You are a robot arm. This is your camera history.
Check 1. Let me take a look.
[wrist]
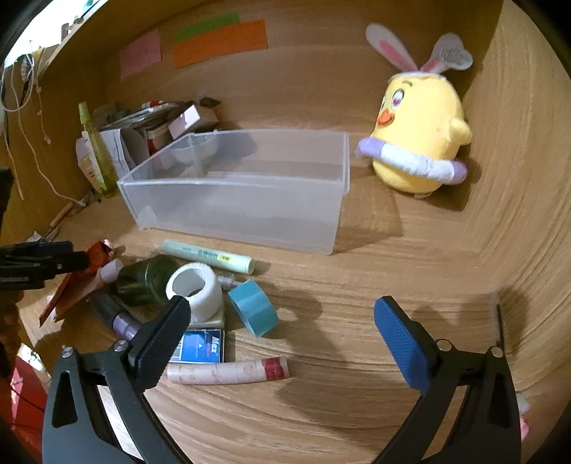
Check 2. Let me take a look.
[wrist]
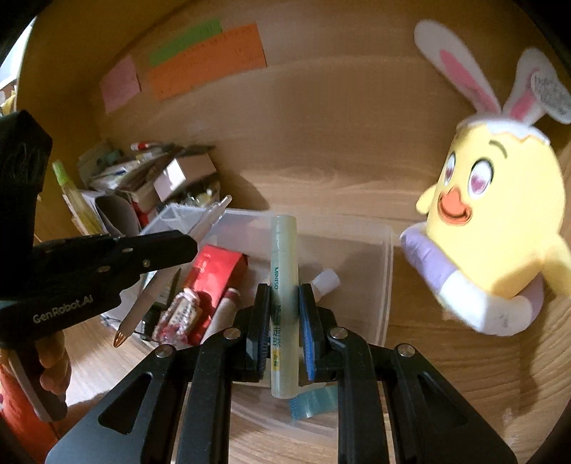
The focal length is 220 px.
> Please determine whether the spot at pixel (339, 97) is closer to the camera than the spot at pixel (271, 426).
No.
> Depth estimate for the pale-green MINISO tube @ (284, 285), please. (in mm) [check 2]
117 mm, roughly.
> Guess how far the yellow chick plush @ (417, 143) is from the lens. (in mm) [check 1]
I'd say 199 mm.
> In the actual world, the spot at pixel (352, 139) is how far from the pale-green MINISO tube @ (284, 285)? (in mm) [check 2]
Looks like 199 mm.
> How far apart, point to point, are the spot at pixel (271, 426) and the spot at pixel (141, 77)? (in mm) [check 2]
Approximately 495 mm.
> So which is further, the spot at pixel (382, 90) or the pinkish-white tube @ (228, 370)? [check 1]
The spot at pixel (382, 90) is the more distant one.
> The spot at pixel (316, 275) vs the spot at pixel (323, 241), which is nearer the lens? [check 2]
The spot at pixel (323, 241), I think.
